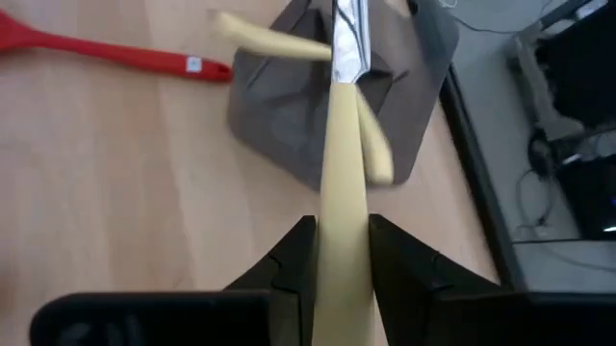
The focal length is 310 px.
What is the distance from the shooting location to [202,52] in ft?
0.851

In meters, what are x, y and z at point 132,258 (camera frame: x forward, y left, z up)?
(0.203, 0.117, -0.055)

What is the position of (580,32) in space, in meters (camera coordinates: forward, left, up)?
(1.786, -1.568, 0.828)

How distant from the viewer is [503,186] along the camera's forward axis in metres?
1.754

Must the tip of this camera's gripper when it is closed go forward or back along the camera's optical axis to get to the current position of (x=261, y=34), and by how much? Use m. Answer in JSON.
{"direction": "forward", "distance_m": 0.092}

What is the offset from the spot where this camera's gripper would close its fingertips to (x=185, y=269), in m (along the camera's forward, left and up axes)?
(0.105, 0.097, -0.047)

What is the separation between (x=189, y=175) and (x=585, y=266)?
8.235ft

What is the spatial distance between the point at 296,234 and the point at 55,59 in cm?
23.3

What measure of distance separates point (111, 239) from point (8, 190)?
6.3 cm

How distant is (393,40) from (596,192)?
2226 mm

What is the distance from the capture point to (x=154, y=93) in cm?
23.5

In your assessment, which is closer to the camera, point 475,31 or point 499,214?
point 499,214

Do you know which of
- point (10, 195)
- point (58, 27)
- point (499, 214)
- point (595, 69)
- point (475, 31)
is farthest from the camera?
point (475, 31)

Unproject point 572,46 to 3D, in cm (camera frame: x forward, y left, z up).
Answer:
(181.9, -154.7, 75.9)

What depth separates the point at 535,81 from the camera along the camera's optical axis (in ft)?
6.481

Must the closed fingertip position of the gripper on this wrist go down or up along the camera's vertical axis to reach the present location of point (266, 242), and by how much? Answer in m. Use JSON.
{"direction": "down", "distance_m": 0.035}

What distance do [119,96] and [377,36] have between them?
0.253 metres

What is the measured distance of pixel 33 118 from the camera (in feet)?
0.651

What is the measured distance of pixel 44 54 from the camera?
21.0cm

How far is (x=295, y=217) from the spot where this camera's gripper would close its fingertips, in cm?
15.2

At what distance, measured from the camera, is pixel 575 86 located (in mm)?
1820

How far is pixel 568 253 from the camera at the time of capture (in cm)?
185.9

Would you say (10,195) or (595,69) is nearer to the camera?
(10,195)

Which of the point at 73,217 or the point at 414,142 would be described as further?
the point at 414,142

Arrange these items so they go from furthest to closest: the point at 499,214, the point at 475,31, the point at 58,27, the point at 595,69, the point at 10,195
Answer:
the point at 475,31, the point at 595,69, the point at 499,214, the point at 58,27, the point at 10,195

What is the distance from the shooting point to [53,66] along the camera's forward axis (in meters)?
0.210

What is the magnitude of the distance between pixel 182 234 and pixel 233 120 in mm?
97
